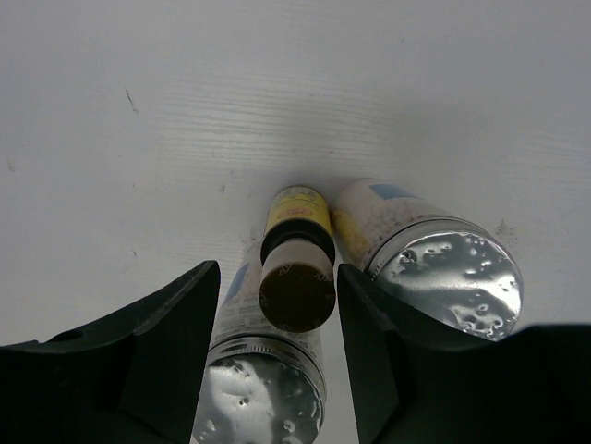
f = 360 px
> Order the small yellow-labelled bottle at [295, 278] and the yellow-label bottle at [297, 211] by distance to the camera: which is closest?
Depth-wise, of the small yellow-labelled bottle at [295, 278] and the yellow-label bottle at [297, 211], the nearer is the small yellow-labelled bottle.
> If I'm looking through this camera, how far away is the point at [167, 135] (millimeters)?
The depth of the point at [167, 135] is 260 millimeters.
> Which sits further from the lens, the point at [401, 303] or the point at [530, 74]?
Given the point at [530, 74] and the point at [401, 303], the farther one from the lens is the point at [530, 74].
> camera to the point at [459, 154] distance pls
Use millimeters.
From where the picture was taken, the point at [459, 154] is about 259 millimeters away.
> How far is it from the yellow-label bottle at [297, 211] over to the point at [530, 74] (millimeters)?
The estimated distance from the point at [530, 74] to the yellow-label bottle at [297, 211] is 200 millimeters.
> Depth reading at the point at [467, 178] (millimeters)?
Looking through the camera, the point at [467, 178] is about 263 millimeters away.
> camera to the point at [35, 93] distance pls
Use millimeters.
The camera's distance to the point at [35, 93] comes out to 254 millimeters.
